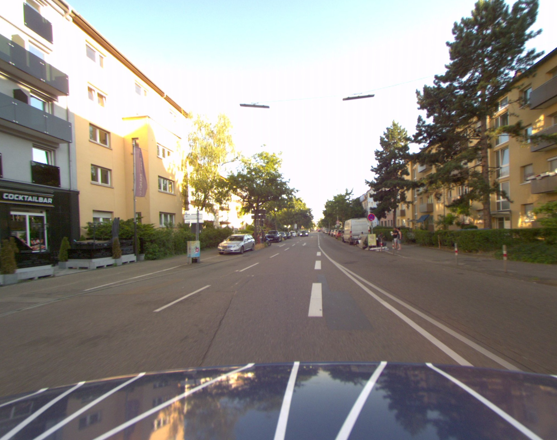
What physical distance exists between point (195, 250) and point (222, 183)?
11.5m

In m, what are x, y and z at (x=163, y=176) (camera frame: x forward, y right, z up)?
(23.00, -9.62, 3.67)

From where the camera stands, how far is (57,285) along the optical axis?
988 centimetres

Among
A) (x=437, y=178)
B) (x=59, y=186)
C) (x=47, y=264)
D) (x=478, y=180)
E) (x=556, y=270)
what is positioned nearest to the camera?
(x=556, y=270)

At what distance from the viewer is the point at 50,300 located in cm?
787

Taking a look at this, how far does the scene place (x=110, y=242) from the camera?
1555 centimetres

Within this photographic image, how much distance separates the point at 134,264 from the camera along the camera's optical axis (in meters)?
15.5

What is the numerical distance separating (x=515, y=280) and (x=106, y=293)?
13.0m

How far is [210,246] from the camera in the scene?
25816 millimetres

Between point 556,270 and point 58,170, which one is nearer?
point 556,270

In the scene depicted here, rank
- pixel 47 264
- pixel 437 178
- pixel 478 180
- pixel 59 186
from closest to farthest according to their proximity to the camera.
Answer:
pixel 47 264 < pixel 478 180 < pixel 437 178 < pixel 59 186

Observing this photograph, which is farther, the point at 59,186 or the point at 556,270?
the point at 59,186

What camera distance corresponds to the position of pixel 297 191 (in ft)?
84.7

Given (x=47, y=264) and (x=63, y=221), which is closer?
(x=47, y=264)

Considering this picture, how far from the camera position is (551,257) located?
29.6ft

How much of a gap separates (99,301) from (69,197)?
12.4 meters

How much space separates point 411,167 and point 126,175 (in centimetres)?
3778

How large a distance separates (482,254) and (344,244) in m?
15.7

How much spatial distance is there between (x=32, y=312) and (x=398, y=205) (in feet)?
129

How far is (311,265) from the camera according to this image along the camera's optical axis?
38.6 feet

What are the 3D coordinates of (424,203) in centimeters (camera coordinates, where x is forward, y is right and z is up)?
(3445, 2052, 229)

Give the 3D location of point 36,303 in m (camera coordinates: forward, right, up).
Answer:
(7.60, -6.69, -2.35)

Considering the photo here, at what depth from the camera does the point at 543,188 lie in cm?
1483
